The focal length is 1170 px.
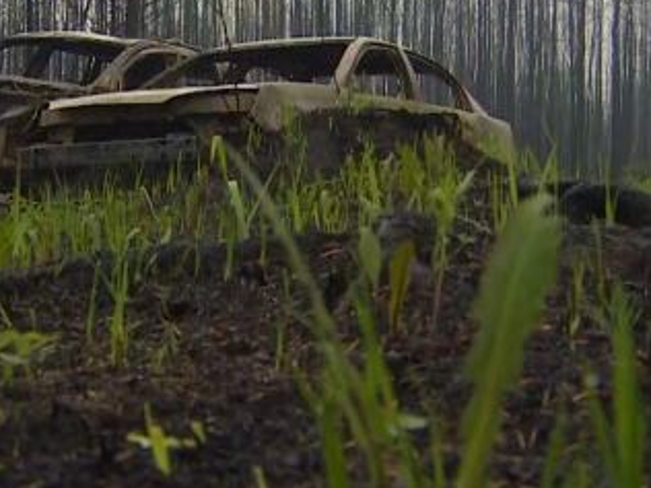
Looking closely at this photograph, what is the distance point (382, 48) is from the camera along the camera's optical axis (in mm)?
8612

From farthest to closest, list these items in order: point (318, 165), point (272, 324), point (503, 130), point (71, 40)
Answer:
point (71, 40), point (503, 130), point (318, 165), point (272, 324)

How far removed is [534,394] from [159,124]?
5.53 metres

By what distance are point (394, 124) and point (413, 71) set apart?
8.22 ft

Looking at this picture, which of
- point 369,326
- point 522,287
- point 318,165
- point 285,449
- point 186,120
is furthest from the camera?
point 186,120

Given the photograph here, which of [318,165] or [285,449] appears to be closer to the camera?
[285,449]

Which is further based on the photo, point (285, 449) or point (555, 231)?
point (285, 449)

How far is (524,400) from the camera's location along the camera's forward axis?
1.95 meters

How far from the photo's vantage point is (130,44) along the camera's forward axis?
1053cm

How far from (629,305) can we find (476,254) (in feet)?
1.80

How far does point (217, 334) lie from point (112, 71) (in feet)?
24.3

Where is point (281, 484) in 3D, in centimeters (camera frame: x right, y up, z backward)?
(-6, -33, -160)

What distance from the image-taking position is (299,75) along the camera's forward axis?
921cm

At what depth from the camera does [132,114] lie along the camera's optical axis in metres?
7.04

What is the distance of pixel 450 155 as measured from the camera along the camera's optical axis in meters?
4.17

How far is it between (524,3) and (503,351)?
47.6 m

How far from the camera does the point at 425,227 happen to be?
2.93 m

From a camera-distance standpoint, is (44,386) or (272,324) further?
(272,324)

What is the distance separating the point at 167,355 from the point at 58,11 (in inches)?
1472

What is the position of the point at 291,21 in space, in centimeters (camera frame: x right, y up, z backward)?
(-127, 820, -4320)

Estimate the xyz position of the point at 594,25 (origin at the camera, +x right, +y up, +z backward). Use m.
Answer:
(10.70, 8.80, -48.80)

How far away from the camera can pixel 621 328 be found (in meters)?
1.10

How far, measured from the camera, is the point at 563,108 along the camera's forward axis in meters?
47.0
